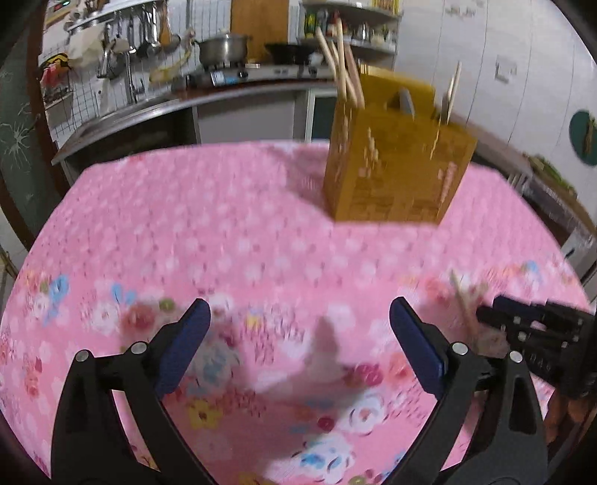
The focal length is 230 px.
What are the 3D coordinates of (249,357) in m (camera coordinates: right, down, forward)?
(-0.034, 0.083, 0.143)

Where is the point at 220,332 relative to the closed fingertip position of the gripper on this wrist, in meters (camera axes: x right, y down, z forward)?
(-0.057, 0.034, 0.023)

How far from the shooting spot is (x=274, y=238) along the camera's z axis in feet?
0.73

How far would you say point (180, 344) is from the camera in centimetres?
7.5

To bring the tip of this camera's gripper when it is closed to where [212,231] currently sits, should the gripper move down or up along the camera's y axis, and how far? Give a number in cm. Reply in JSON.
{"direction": "up", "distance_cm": 4.2}

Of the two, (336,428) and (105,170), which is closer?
(336,428)

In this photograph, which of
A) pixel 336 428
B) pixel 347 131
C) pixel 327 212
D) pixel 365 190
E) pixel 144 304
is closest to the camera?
pixel 336 428

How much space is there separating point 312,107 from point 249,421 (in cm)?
128.6

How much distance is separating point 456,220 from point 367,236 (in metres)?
0.16

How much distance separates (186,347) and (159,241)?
6.52 inches

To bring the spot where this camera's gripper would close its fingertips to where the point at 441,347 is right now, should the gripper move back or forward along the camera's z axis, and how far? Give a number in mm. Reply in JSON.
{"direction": "back", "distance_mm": 64}

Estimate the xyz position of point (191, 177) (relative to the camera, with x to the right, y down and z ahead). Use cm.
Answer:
(-15.1, -8.5, 29.4)

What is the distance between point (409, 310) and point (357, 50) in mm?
2102

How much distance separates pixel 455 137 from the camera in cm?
17.8

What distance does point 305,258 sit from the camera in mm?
210

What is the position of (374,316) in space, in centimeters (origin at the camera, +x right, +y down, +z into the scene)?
(6.2, 6.4, 17.2)

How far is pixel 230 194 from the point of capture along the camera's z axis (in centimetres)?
26.8

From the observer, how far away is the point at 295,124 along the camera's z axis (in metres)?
1.18

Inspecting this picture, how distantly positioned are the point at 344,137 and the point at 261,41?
1.51 meters

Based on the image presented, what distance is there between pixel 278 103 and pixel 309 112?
0.18 metres

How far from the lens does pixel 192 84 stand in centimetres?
92.7

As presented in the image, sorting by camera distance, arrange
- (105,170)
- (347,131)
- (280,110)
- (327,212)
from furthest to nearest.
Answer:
(280,110)
(105,170)
(327,212)
(347,131)

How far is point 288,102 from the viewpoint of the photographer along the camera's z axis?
1.05m

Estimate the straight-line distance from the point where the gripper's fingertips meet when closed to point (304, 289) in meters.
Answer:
0.06

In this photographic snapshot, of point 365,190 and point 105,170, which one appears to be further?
point 105,170

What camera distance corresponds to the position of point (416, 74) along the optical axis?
1.20 meters

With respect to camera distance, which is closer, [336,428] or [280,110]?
[336,428]
